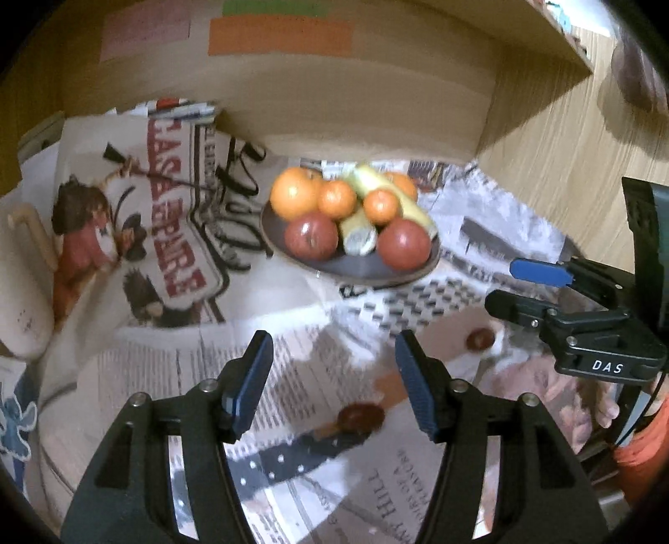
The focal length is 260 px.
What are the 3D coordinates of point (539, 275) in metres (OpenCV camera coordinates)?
(0.167, 0.005, 0.162)

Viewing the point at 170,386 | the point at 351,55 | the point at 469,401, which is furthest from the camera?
the point at 351,55

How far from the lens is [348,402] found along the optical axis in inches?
5.73

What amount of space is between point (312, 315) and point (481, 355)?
143 mm

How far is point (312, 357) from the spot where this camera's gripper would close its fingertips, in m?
0.049

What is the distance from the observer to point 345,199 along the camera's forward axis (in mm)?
223

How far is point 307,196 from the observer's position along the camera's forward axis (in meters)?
0.241

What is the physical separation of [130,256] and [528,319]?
0.347 m

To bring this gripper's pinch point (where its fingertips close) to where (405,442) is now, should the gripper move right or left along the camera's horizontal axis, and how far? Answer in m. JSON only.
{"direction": "right", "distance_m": 0.043}

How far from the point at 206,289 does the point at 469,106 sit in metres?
0.538

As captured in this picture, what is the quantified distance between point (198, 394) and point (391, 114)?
1.484ft

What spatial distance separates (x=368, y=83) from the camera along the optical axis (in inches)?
12.73

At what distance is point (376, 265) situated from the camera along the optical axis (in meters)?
0.239

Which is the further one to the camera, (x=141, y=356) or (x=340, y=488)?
(x=141, y=356)

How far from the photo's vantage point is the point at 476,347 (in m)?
0.174

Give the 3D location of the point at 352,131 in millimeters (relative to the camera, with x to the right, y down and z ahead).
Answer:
(28, -226, 379)

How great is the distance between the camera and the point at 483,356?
0.585 feet

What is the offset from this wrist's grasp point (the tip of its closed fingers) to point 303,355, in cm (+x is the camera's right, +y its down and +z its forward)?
(-2.2, 2.4, 3.9)

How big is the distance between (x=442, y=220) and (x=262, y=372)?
0.320 m

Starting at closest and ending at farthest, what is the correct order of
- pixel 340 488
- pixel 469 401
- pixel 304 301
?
pixel 469 401 → pixel 340 488 → pixel 304 301

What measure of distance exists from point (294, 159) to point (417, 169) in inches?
9.24

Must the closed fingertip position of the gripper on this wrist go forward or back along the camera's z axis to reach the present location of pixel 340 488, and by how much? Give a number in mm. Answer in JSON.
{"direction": "back", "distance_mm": 29}

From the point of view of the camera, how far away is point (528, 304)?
4.86 inches

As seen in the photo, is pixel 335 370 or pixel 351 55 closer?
pixel 335 370

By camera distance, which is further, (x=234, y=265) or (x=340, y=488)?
(x=234, y=265)

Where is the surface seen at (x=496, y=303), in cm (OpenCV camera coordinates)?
(10.5, 2.2, 14.4)

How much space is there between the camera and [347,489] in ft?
0.332
